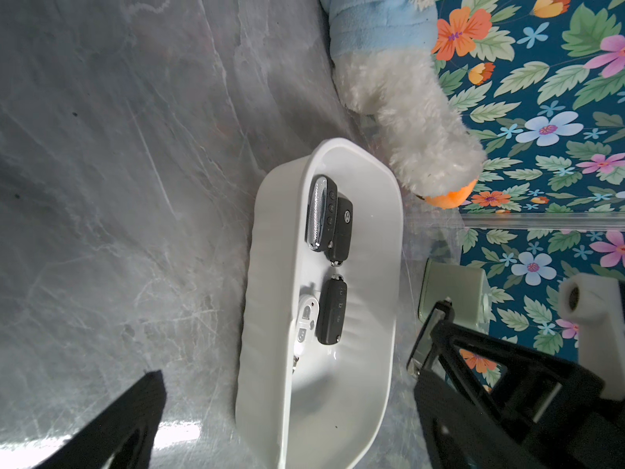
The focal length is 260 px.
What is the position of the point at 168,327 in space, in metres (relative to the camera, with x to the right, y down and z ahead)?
(-0.092, 0.055, 0.161)

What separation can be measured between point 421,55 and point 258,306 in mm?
236

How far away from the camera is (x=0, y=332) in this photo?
0.105m

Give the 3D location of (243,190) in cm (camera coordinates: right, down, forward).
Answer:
(-5.5, -3.2, 20.1)

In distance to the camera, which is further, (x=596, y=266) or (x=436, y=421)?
(x=596, y=266)

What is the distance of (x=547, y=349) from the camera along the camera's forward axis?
74.2 cm

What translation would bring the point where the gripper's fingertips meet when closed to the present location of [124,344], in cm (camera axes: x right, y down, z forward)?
(-10.1, 0.8, 4.7)

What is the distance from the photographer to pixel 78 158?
0.124 metres

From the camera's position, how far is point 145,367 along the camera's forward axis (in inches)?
5.95

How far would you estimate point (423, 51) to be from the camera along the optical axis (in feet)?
0.754

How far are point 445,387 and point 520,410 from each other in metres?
0.129

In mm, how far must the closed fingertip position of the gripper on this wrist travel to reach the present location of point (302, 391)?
198

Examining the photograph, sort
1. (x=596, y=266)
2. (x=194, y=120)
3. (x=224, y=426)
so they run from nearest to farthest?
(x=194, y=120), (x=224, y=426), (x=596, y=266)

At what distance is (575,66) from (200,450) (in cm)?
64.2

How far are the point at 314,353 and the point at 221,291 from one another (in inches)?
5.36

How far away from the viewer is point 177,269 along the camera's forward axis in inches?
6.46

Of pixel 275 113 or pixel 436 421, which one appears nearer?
pixel 436 421

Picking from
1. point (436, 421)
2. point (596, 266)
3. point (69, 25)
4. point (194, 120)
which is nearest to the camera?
point (436, 421)

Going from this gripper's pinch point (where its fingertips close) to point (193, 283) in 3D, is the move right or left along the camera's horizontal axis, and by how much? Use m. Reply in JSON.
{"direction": "left", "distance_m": 0.075}

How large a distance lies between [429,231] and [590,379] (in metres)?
0.457

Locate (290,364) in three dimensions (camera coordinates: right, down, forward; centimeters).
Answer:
(-1.4, 7.2, 15.5)

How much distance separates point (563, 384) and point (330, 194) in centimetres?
19.3

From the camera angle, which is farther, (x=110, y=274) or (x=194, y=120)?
(x=194, y=120)

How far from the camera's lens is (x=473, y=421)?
65mm

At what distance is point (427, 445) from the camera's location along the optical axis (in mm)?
86

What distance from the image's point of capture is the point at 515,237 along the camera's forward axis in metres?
0.854

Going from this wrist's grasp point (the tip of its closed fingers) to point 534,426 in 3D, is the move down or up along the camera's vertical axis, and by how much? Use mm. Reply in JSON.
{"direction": "down", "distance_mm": 46}
